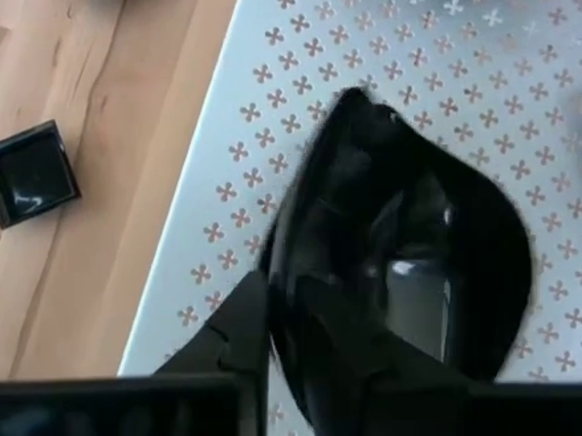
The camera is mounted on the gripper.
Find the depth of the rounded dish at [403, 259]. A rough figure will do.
15 centimeters.
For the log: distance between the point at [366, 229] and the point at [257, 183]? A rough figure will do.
4 centimeters.
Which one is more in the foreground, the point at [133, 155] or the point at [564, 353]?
The point at [564, 353].
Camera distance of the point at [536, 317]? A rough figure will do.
17 centimeters.
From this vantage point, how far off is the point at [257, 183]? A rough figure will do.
16 centimeters.
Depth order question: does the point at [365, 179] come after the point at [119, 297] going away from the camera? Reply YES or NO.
NO.
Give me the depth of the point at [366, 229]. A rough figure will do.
14 centimeters.
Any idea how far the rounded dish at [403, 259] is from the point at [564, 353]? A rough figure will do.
7 centimeters.
